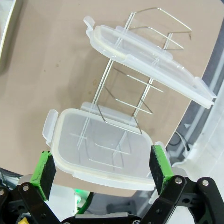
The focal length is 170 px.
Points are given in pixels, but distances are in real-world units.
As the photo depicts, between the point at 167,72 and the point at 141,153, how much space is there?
170 mm

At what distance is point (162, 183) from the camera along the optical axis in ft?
0.325

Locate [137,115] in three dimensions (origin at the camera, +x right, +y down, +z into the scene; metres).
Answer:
(0.055, 0.007, 0.365)

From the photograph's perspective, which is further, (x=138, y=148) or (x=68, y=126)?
(x=138, y=148)

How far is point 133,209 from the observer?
175.3 centimetres

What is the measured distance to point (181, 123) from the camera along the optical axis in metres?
1.507

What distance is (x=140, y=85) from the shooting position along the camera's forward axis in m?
0.340

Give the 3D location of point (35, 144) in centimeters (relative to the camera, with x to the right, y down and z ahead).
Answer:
(-17.2, 7.4, 35.3)

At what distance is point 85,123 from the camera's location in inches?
11.62

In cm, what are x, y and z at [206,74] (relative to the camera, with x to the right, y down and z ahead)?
(85.7, -34.2, 135.4)

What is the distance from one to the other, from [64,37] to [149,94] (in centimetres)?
20.5

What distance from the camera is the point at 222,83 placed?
133.6cm

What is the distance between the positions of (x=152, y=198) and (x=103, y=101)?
1763 millimetres

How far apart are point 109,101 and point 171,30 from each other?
197 millimetres

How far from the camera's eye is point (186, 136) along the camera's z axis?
1.564 metres

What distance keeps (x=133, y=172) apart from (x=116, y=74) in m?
0.183

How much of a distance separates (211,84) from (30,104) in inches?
61.43

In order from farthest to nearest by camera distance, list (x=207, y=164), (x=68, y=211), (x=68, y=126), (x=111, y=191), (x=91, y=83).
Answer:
1. (x=207, y=164)
2. (x=68, y=211)
3. (x=111, y=191)
4. (x=91, y=83)
5. (x=68, y=126)

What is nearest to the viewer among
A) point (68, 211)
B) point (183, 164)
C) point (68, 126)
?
point (68, 126)

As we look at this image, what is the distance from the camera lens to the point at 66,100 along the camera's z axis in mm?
328

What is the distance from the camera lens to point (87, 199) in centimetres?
61.9

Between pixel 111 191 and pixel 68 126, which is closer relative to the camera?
pixel 68 126

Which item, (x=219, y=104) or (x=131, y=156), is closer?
(x=131, y=156)
